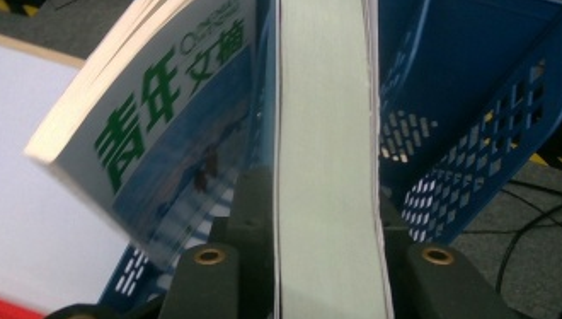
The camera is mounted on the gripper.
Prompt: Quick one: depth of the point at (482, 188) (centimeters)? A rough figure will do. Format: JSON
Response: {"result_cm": 25}

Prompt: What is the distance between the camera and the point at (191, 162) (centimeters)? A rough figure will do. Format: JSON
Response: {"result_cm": 33}

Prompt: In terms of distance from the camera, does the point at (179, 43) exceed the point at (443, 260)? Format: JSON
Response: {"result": true}

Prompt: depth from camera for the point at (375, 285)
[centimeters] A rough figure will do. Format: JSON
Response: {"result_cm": 7}

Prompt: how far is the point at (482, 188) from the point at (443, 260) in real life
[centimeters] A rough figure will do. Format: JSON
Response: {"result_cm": 21}

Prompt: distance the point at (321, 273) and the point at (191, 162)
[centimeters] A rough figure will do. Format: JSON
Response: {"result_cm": 27}

